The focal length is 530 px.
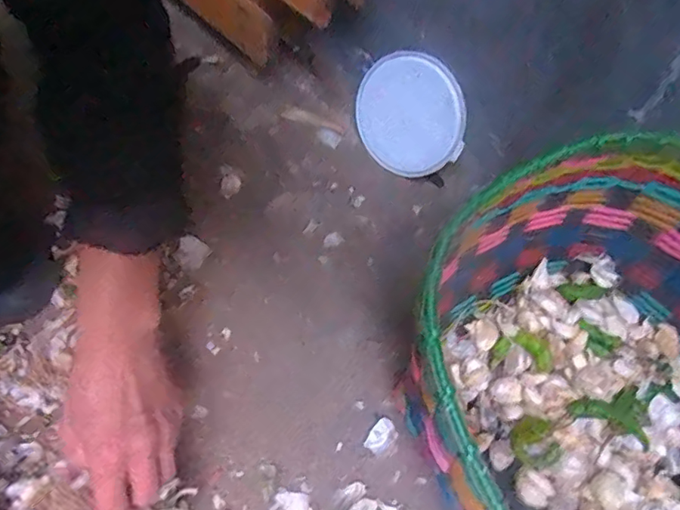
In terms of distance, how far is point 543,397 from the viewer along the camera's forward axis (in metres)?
0.45

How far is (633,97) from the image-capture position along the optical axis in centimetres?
41.0

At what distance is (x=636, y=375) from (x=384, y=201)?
293 mm

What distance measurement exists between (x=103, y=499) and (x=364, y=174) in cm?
40.2

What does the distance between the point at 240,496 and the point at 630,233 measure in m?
0.40

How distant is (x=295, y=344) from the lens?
52.1 cm

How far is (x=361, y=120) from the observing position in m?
0.60

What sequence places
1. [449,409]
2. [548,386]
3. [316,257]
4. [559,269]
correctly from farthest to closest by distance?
[316,257] → [559,269] → [548,386] → [449,409]

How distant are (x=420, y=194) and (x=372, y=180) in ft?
0.18

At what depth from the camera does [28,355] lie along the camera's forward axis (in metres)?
0.49

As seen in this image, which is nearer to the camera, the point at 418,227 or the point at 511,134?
the point at 511,134

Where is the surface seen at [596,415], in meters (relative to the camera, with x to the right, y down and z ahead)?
(0.211, 0.132, 0.437)

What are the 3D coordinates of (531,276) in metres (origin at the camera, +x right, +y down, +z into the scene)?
(0.178, 0.020, 0.495)

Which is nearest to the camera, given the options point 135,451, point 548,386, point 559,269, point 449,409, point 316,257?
point 449,409

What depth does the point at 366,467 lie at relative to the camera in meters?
0.47

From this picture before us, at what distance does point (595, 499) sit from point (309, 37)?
558 mm

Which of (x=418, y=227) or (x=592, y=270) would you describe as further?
(x=418, y=227)

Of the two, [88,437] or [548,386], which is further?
[548,386]

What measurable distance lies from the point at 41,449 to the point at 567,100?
543 mm

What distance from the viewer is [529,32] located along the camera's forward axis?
43.8 cm

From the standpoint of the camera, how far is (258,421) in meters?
0.49

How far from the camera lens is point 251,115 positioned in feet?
2.03

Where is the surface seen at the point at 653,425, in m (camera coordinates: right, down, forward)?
(0.267, 0.145, 0.453)
